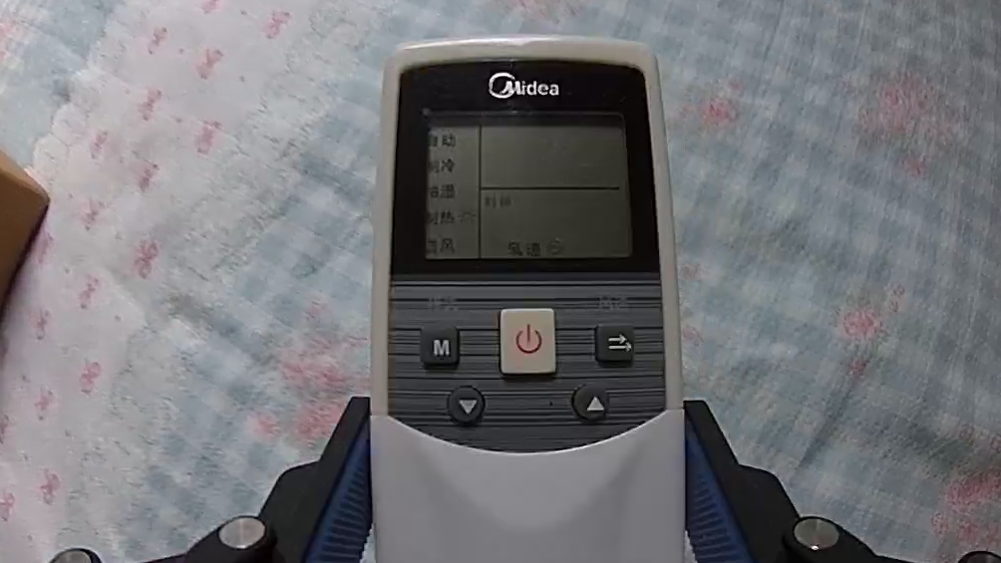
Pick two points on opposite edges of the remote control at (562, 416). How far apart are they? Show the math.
True size ≈ 5.3 cm
Endpoints: (371, 416), (682, 416)
Size in the image = 682 - 371 = 311 px
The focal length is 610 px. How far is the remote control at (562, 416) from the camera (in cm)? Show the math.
Depth = focal length · true size / size in the image = 610 · 5.3 / 311 = 10.4 cm
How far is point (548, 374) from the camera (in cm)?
10.2
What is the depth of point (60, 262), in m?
0.24
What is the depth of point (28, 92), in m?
0.29
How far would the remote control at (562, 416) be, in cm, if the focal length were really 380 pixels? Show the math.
Depth = focal length · true size / size in the image = 380 · 5.3 / 311 = 6.5 cm
